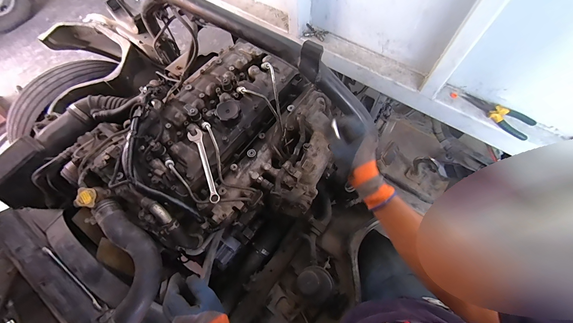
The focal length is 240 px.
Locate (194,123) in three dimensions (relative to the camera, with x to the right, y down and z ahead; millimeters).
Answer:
(-252, -104, 661)

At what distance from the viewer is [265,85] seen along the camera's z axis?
2.381 ft

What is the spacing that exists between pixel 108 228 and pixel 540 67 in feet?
3.961

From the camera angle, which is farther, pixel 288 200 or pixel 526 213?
pixel 526 213

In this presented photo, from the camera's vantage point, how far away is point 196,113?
647 mm

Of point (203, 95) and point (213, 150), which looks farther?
point (203, 95)

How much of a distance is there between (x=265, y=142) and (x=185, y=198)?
25.2 cm

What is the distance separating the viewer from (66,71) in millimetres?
1062

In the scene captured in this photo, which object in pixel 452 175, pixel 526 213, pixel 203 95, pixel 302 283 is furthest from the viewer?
pixel 452 175

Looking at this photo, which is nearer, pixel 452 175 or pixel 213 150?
pixel 213 150

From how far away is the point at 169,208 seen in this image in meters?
0.589

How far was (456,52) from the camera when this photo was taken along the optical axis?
611mm

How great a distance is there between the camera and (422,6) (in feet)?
2.009

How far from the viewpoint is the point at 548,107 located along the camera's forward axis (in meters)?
0.781

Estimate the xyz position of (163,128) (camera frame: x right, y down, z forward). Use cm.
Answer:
(-32.1, -8.5, 62.8)

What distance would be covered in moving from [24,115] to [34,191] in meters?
0.490

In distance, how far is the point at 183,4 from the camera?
61.9 cm

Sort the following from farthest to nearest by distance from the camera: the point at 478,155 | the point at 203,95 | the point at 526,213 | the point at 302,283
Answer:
the point at 478,155, the point at 526,213, the point at 203,95, the point at 302,283

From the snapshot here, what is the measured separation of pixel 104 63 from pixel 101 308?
3.831ft

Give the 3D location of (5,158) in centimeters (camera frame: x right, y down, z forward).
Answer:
(-83.3, -0.9, 71.5)

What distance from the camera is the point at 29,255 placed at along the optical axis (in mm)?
569

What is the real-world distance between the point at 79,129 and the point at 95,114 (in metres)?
0.078

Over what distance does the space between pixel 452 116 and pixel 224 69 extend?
711 mm
